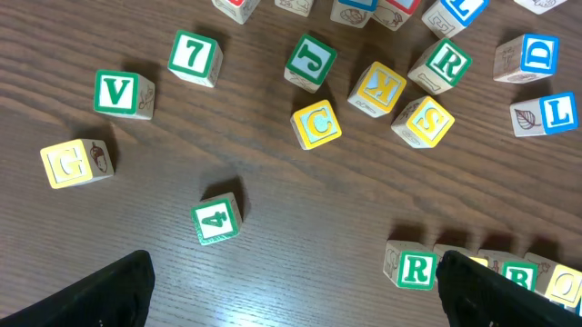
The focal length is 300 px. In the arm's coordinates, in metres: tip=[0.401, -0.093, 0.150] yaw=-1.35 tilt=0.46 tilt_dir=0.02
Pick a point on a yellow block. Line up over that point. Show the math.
Yellow block: at (65, 160)
Going straight down, the gripper lands at: (273, 202)
Gap right in the picture: about -0.151 m
Gap up in the picture: about 0.035 m
Picture right, in the arm's axes = (cos(yaw), sin(yaw)) = (cos(-1.35), sin(-1.35)) = (0.219, -0.976)
Picture up, in the arm's axes = (-sin(yaw), cos(yaw)) = (0.976, 0.219)
Move = gap right * picture right + gap up * picture up = -0.151 * (0.219, -0.976) + 0.035 * (0.976, 0.219) = (0.001, 0.155) m
Goal = tip + move = (0.401, -0.093) + (0.001, 0.155) = (0.402, 0.062) m
Length of the move = sqrt(0.001^2 + 0.155^2) = 0.155 m
Lined up before the move (within 0.02 m)? 0.155 >= 0.02, so no
